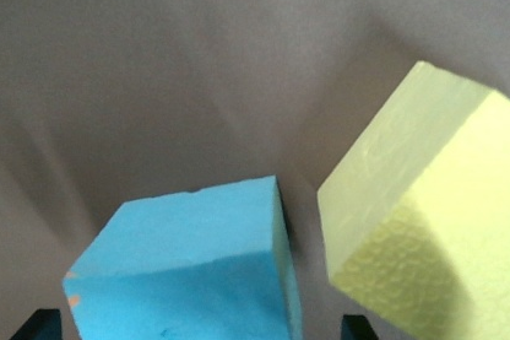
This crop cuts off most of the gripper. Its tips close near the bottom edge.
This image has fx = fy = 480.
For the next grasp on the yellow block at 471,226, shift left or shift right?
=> right
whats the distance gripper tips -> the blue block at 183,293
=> 1.6 inches
